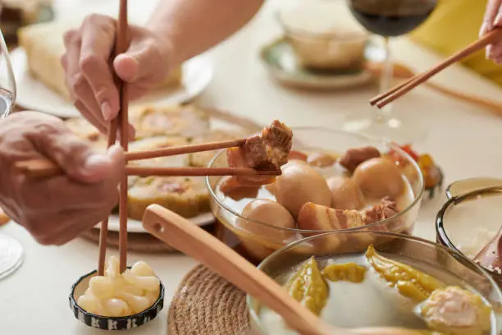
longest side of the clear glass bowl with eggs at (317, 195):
7.3 inches
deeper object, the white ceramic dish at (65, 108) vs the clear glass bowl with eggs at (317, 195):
the white ceramic dish
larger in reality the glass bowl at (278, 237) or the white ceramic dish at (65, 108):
the white ceramic dish
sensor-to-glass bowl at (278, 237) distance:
35.0 inches
